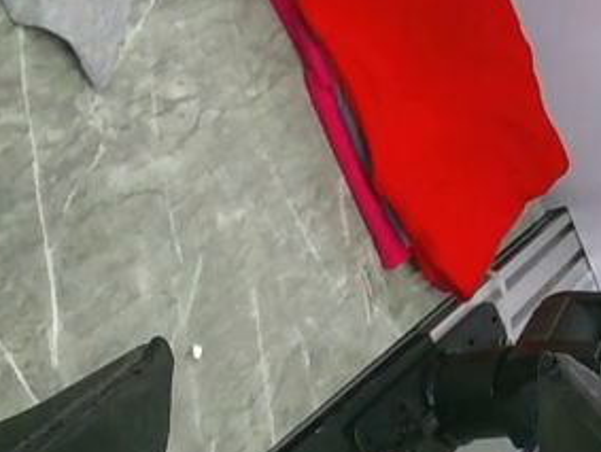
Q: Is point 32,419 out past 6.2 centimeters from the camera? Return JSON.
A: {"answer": true}
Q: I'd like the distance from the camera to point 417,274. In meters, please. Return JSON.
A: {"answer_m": 0.61}
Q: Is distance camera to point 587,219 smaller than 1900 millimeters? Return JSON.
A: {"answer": true}
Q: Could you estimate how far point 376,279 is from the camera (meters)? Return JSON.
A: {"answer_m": 0.58}
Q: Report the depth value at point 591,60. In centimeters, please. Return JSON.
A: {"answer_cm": 73}
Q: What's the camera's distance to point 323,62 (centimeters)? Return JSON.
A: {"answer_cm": 56}
